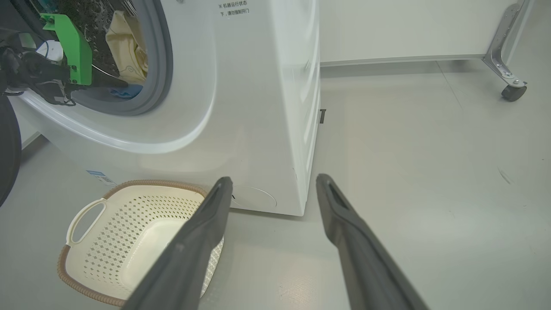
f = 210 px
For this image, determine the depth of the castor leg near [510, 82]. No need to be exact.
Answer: approximately 65 centimetres
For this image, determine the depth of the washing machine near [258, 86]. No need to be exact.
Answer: approximately 25 centimetres
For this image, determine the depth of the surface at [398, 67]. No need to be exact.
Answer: approximately 90 centimetres
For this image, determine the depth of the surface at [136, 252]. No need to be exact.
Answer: approximately 52 centimetres
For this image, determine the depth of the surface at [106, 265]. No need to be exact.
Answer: approximately 46 centimetres
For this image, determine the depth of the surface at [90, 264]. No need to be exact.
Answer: approximately 43 centimetres
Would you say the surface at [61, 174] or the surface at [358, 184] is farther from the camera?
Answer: the surface at [61, 174]
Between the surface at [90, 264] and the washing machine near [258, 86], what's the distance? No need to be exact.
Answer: approximately 51 centimetres
